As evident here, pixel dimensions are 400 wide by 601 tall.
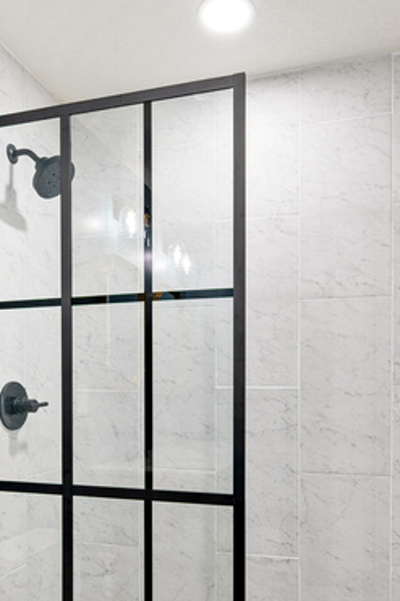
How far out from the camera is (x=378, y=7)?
195cm

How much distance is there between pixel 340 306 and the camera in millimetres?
2076

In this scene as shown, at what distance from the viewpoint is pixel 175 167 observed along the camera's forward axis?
140 centimetres

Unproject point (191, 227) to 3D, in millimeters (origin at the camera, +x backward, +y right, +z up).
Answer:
(-1363, -20, 150)

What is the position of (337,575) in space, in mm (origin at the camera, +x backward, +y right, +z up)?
(-1900, 490, -970)

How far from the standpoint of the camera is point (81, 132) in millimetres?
1475

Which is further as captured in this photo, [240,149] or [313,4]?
[313,4]

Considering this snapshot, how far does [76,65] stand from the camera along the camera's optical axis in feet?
7.29

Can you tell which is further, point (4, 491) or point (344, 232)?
point (344, 232)

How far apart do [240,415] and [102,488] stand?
1.24 ft

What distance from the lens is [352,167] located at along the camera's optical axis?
216 centimetres

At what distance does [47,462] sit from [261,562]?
1022mm

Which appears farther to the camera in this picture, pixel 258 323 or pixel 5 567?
pixel 258 323

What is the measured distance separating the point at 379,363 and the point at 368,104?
2.90 feet

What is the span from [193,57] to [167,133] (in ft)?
2.98

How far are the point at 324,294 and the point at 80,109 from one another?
3.42 feet

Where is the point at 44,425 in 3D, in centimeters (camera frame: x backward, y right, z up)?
(-139, -39, -31)

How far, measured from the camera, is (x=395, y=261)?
2.06 m

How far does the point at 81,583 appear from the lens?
1282mm

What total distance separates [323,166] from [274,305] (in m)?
0.50

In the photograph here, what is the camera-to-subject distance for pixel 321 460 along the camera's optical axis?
1992mm
